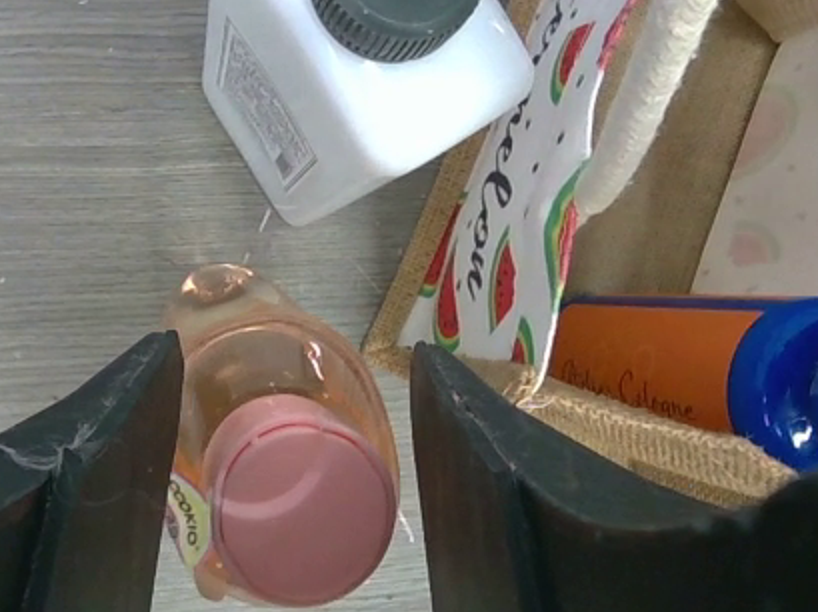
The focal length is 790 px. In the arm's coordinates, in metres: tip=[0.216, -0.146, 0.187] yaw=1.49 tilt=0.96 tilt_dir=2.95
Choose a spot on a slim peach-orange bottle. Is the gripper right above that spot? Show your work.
Slim peach-orange bottle: pixel (285, 475)
Going straight down, the gripper lands at: (289, 355)
Error right in the image ~ -0.005 m
Error up in the image ~ -0.017 m
Image right, in the arm's axes = (cos(yaw), sin(yaw)) = (cos(1.49), sin(1.49)) = (0.081, 0.997)
Image up, in the arm's axes = (-sin(yaw), cos(yaw)) = (-0.997, 0.081)
Move = error right * image right + error up * image up = -0.005 * (0.081, 0.997) + (-0.017) * (-0.997, 0.081) = (0.017, -0.006) m
New position = tip + move = (0.216, -0.146) + (0.017, -0.006) = (0.233, -0.152) m
Distance to move = sqrt(0.017**2 + (-0.006)**2) = 0.018 m
Lined up (within 0.02 m)? 0.018 < 0.02, so yes
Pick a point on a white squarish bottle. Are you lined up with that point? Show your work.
White squarish bottle: pixel (365, 49)
Going straight down, the gripper lands at: (289, 355)
Error right in the image ~ 0.015 m
Error up in the image ~ 0.063 m
Image right, in the arm's axes = (cos(yaw), sin(yaw)) = (cos(1.49), sin(1.49)) = (0.081, 0.997)
Image up, in the arm's axes = (-sin(yaw), cos(yaw)) = (-0.997, 0.081)
Move = error right * image right + error up * image up = 0.015 * (0.081, 0.997) + 0.063 * (-0.997, 0.081) = (-0.062, 0.020) m
New position = tip + move = (0.216, -0.146) + (-0.062, 0.020) = (0.154, -0.126) m
Distance to move = sqrt((-0.062)**2 + 0.020**2) = 0.065 m
Lined up (within 0.02 m)? 0.065 >= 0.02, so no
